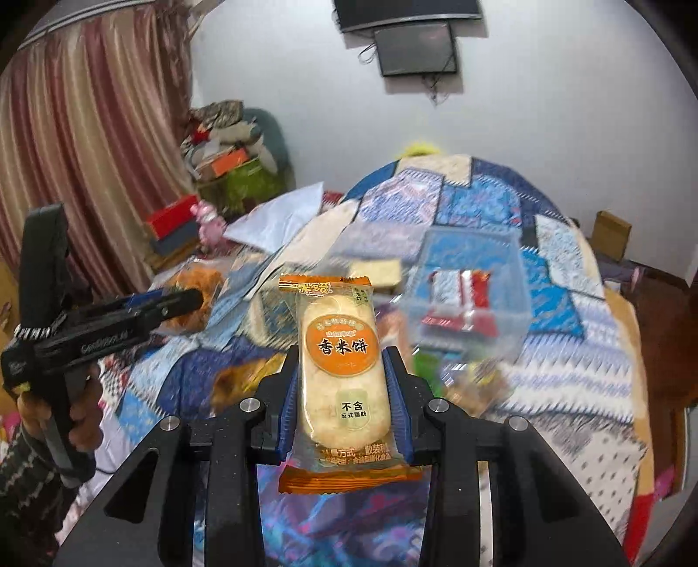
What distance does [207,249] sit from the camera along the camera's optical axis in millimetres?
1084

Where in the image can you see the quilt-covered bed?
(589, 371)

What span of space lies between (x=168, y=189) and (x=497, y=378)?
1.99 metres

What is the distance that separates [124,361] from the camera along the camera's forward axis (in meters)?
0.62

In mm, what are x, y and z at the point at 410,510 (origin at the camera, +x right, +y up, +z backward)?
(56, -176, -157)

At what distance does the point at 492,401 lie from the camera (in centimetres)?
19.6

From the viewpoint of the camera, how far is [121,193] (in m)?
1.19

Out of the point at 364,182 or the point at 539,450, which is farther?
the point at 364,182

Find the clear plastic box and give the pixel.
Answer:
(471, 279)

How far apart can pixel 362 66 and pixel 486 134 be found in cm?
74.7

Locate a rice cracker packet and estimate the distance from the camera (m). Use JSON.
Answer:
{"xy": [343, 375], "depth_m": 0.101}

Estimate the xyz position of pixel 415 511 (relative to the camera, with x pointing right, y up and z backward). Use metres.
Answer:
(0.059, -0.177, -0.155)

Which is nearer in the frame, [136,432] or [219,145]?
[136,432]

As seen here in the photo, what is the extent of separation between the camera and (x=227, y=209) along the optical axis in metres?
1.58

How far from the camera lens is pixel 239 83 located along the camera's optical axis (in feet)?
4.62

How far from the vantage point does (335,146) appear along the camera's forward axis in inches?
58.89

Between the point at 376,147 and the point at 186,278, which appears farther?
the point at 376,147

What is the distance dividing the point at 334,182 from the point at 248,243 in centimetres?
93.4

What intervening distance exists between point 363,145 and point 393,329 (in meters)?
1.48

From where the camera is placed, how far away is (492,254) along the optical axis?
398 millimetres
